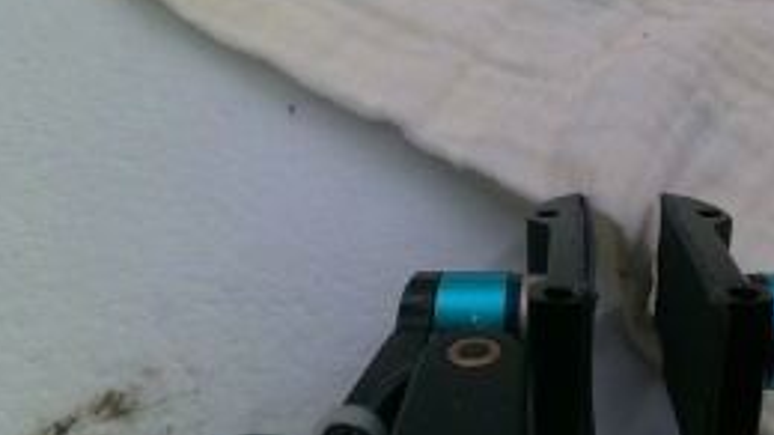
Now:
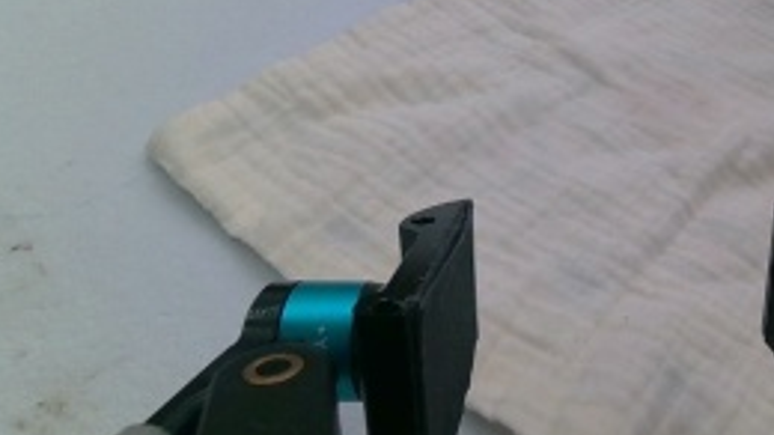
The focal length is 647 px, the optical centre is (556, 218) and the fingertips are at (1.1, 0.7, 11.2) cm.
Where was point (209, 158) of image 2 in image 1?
out of view
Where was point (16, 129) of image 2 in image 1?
out of view
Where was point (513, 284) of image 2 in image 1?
[487, 7]
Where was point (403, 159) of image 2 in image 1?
out of view
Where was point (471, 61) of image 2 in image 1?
out of view
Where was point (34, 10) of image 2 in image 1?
out of view
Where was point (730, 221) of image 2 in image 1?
out of view
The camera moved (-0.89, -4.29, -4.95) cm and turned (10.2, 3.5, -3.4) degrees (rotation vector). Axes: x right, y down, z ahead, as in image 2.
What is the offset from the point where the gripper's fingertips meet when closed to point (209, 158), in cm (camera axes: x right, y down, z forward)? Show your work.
In image 1: out of view, so can't triangulate
Estimated depth ≈ 21.3 cm
Right of the camera = (x − centre x) × depth / focal length = (209 − 556) × 21.3 / 647 = -11.4 cm
Down from the camera = (y − centre y) × depth / focal length = (158 − 218) × 21.3 / 647 = -2.0 cm
Offset = (right, down, depth) − fingertips = (-11.4, -2.0, 21.3) − (1.1, 0.7, 11.2) = (-12.5, -2.7, 10.1) cm
If I closed now, would that point be between the fingertips? no
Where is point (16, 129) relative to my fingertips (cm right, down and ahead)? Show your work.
In image 1: out of view, so can't triangulate
Estimated depth ≈ 20.8 cm
Right of the camera ≈ -17.6 cm
Down from the camera ≈ -2.9 cm
Offset = (right, down, depth) − fingertips = (-17.6, -2.9, 20.8) − (1.1, 0.7, 11.2) = (-18.7, -3.6, 9.6) cm
If I closed now, would that point be between the fingertips? no
